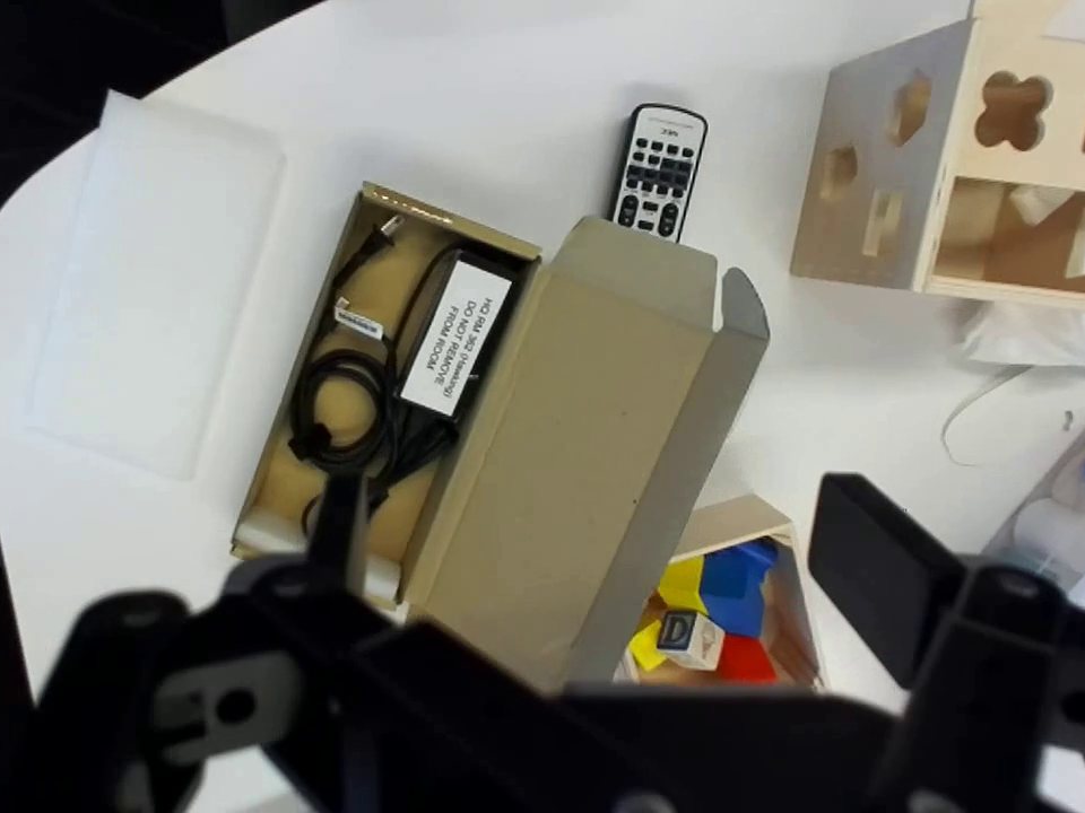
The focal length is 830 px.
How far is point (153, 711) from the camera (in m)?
0.092
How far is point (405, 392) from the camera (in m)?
0.552
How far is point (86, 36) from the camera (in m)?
1.231
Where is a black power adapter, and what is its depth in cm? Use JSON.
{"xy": [458, 338], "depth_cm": 54.6}
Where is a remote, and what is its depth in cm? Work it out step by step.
Location: (661, 171)
Endpoints: (621, 160), (692, 178)
Size in pixels = sqrt((692 - 621)^2 + (178 - 160)^2) = 73 px
Actual size ≈ 4.9 cm
Depth = focal length * actual size / size in pixels = 830 * 4.9 / 73 = 55.7 cm
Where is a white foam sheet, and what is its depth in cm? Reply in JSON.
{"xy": [154, 282], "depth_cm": 56.2}
